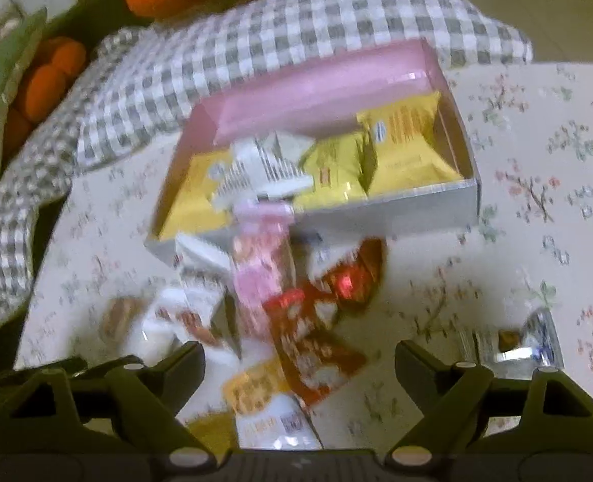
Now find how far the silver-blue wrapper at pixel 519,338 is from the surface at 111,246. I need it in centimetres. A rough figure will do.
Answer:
38
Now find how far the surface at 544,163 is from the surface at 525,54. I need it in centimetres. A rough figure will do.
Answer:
17
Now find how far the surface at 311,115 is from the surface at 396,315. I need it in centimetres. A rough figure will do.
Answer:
23
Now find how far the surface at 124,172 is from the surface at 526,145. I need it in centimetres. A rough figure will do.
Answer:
45
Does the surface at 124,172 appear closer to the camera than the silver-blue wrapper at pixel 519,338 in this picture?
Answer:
no
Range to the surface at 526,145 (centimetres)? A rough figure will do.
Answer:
26
